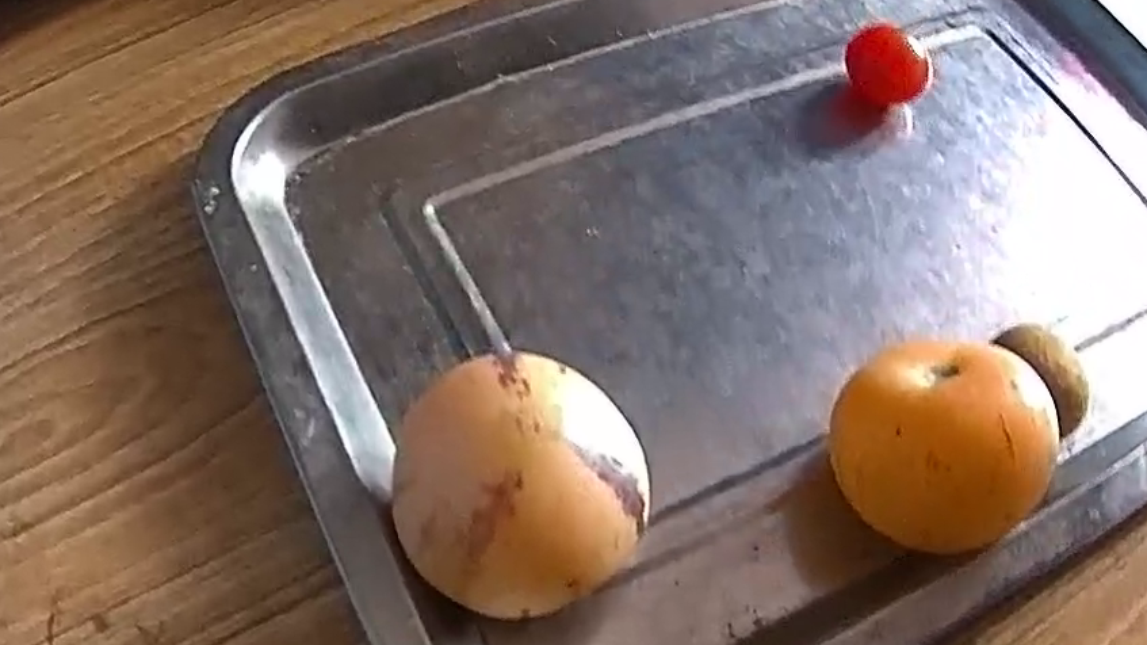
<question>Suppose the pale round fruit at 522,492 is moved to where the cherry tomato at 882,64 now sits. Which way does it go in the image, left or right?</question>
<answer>right</answer>
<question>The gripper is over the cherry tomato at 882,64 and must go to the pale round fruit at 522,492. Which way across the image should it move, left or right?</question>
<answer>left</answer>
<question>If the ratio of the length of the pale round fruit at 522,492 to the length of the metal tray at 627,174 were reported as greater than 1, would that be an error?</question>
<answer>yes</answer>
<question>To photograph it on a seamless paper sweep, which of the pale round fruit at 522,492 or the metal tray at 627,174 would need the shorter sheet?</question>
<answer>the pale round fruit</answer>
